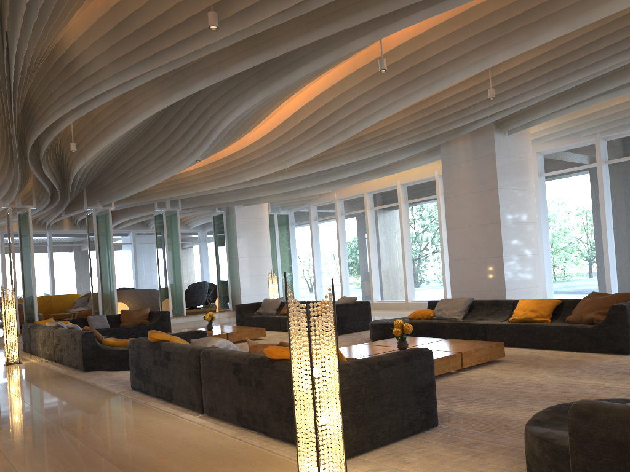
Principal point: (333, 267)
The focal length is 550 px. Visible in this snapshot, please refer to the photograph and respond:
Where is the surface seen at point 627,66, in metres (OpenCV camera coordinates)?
(3.96, -2.72, 7.37)

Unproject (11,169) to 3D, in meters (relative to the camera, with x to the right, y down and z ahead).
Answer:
(-6.75, -2.06, 11.42)

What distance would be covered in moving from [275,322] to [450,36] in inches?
274

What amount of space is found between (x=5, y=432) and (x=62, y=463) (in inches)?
54.5

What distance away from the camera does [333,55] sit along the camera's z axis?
236 inches

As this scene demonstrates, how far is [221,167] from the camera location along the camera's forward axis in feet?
42.2

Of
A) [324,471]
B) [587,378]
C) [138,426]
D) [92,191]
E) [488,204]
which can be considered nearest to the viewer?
[324,471]

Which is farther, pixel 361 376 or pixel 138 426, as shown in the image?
pixel 138 426

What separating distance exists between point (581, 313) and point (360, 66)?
4.34 metres

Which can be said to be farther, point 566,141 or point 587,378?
point 566,141

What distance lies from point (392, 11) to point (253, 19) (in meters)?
1.36

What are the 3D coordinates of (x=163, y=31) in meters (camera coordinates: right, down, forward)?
(-1.67, -2.33, 5.37)

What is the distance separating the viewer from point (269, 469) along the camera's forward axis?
3.34 metres

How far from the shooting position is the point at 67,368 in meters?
8.27

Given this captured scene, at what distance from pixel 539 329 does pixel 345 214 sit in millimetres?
10832

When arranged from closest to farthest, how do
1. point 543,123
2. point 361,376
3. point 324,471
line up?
point 324,471 < point 361,376 < point 543,123

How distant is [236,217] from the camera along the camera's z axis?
1737cm

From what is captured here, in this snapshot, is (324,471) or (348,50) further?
(348,50)

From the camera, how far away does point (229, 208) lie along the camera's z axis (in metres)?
17.6

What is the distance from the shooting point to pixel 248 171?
41.4ft

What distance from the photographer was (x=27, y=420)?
5.12m

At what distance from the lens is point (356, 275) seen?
55.9ft

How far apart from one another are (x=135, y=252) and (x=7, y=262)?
15.1 feet
